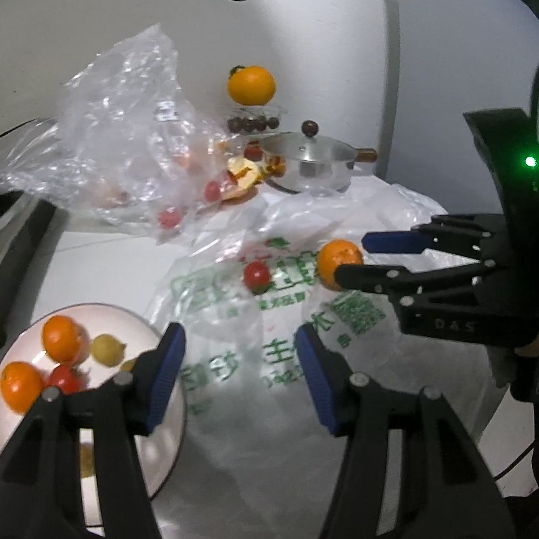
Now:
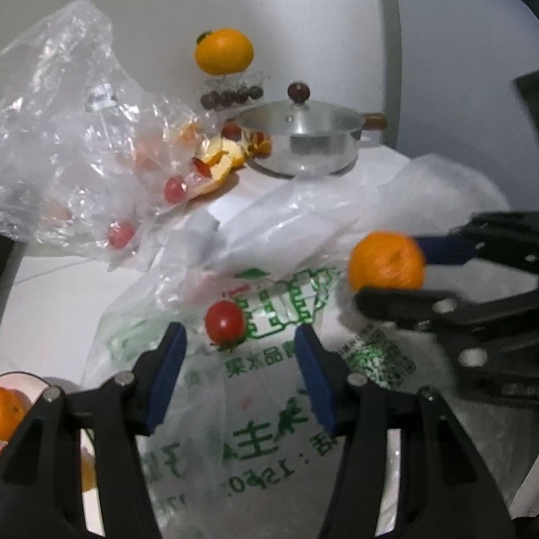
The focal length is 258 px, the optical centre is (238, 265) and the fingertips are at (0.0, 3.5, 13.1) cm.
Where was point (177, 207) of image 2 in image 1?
[213, 204]
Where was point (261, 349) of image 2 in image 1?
[279, 296]
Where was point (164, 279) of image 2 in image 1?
[218, 242]
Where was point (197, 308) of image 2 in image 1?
[240, 264]
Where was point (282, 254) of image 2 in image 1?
[298, 232]
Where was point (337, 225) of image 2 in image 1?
[331, 221]
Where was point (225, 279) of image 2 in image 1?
[259, 246]
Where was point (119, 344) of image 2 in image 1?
[183, 283]
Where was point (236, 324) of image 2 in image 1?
[265, 276]
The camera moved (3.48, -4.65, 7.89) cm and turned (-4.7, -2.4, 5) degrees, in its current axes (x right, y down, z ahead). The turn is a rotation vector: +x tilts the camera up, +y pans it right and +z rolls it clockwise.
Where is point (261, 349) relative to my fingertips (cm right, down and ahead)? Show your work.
In image 1: (279, 296)
Lens distortion: small
Without the rotation = (279, 296) rotated by (4.7, 2.4, -5) degrees = (292, 271)
Shift in y = 271 − 349 = -78 px
Pixels from centre = 271 − 265 = 6 px
Depth = (focal length × move down − pixels from centre × move ahead) ÷ shift = (258 × (-4.65) − 6 × 7.89) ÷ (-78) = (-1199.7 − 47.34) ÷ (-78) = -1247.04 ÷ (-78) = 16.0 cm
Right of the camera ≈ 1.5 cm
Down from the camera ≈ 5.4 cm
Offset = (right, down, depth) − fingertips = (1.5, 5.4, 16.0) − (0.0, 3.5, 13.1) = (1.5, 1.9, 2.9) cm
Between the fingers? no
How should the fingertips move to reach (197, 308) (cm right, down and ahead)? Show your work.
In image 1: (240, 264)
Lens distortion: small
Without the rotation = (240, 264) rotated by (4.7, 2.4, -5) degrees = (250, 242)
Shift in y = 242 − 308 = -66 px
Pixels from centre = 242 − 265 = -23 px
Depth = (focal length × move down − pixels from centre × move ahead) ÷ shift = (258 × (-4.65) − (-23) × 7.89) ÷ (-66) = (-1199.7 − (-181.47)) ÷ (-66) = -1018.23 ÷ (-66) = 15.4 cm
Right of the camera = (x − centre x) × depth ÷ focal length = (197 − 238) × 15.4 ÷ 258 = -2.4 cm
Down from the camera = (y − centre y) × depth ÷ focal length = (308 − 265) × 15.4 ÷ 258 = 2.6 cm
Offset = (right, down, depth) − fingertips = (-2.4, 2.6, 15.4) − (0.0, 3.5, 13.1) = (-2.4, -0.9, 2.3) cm
Between the fingers? no
